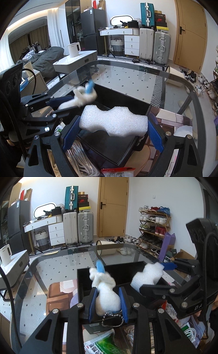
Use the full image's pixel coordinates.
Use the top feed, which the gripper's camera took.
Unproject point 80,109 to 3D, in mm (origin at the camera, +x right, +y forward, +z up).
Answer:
(-59, 140, -26)

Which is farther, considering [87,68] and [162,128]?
[87,68]

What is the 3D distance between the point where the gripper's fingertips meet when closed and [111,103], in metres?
0.07

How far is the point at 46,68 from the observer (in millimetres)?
1200

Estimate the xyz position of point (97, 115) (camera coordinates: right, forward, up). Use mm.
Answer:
(-21, 108, -29)

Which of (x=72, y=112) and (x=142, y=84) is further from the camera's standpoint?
(x=142, y=84)

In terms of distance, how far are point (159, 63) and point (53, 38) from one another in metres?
3.72

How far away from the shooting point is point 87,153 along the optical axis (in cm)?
14.4

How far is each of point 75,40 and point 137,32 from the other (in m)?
2.01

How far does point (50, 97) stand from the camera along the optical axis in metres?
0.14

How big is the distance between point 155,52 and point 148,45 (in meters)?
0.20

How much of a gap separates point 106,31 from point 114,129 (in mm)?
2138

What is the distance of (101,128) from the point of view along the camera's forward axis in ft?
0.32

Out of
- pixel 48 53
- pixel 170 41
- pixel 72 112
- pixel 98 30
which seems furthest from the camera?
pixel 98 30

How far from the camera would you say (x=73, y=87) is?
33.9 cm

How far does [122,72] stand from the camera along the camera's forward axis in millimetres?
422

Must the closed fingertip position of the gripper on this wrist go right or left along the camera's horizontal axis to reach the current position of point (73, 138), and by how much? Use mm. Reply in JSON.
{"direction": "left", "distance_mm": 45}

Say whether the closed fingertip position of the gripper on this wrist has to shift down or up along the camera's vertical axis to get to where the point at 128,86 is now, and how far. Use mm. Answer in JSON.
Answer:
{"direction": "up", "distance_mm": 67}

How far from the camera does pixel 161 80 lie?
35.3cm

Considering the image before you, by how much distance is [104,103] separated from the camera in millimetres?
213

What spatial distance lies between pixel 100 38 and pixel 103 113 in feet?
7.64

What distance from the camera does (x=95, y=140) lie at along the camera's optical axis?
16.9cm

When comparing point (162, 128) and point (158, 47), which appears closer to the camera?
point (162, 128)

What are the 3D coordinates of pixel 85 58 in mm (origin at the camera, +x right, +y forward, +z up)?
(-389, 1058, 502)

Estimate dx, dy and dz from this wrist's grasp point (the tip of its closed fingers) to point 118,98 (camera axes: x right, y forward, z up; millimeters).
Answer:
(11, 46, 29)

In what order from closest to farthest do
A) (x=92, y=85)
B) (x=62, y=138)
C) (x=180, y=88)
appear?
1. (x=62, y=138)
2. (x=92, y=85)
3. (x=180, y=88)

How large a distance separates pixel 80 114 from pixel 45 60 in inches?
70.88
